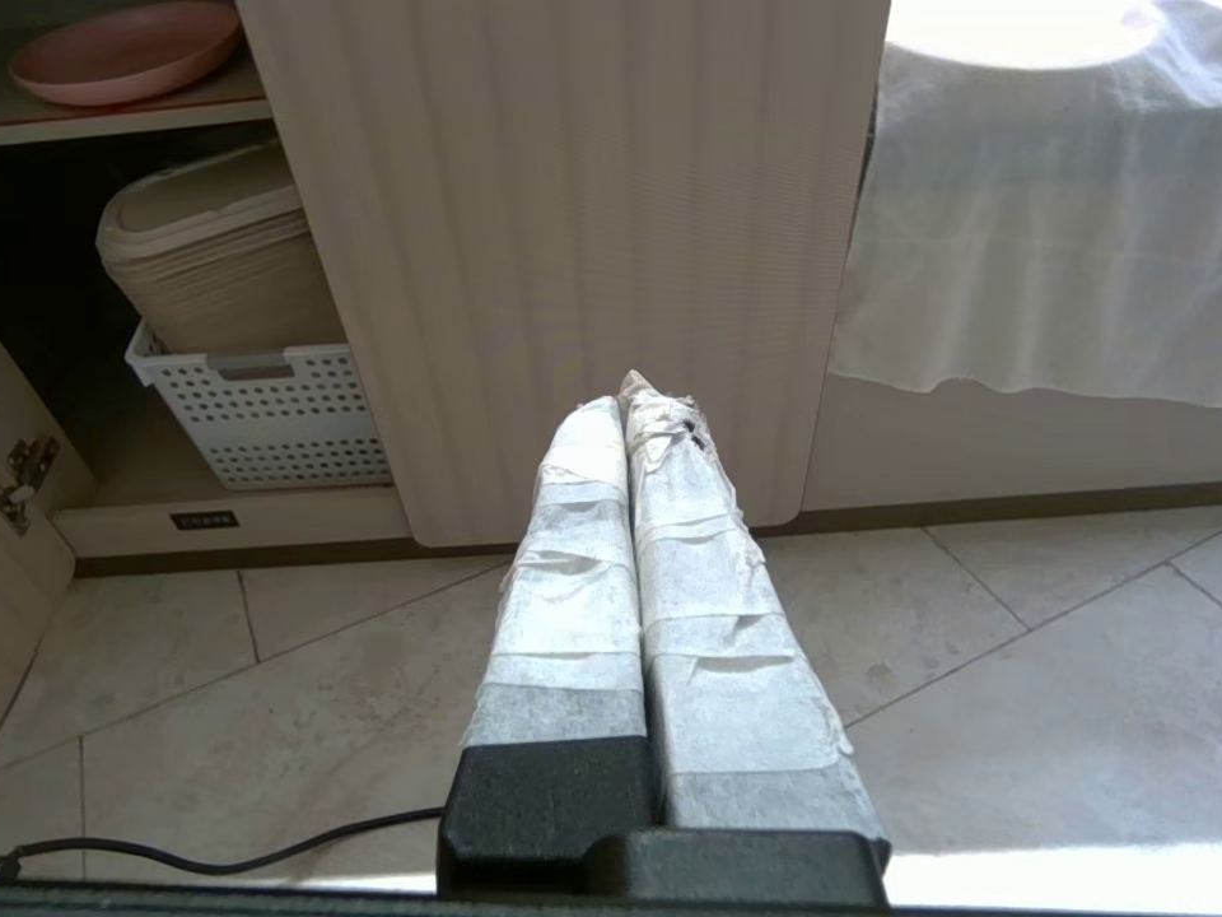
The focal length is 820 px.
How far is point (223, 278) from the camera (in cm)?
75.1
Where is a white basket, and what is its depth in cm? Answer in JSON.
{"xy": [274, 415], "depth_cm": 83.9}
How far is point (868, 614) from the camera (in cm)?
81.3
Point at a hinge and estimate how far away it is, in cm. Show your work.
Position in the image: (29, 456)
Edge pixels: (5, 518), (36, 438)
Size in pixels = √((36 - 5)² + (518 - 438)²) = 86 px
Real size ≈ 9.1 cm
Depth = focal length · real size / size in pixels = 820 · 9.1 / 86 = 86.8 cm
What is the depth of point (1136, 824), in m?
0.663
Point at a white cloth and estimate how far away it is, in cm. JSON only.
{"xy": [1110, 231], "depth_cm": 62.5}
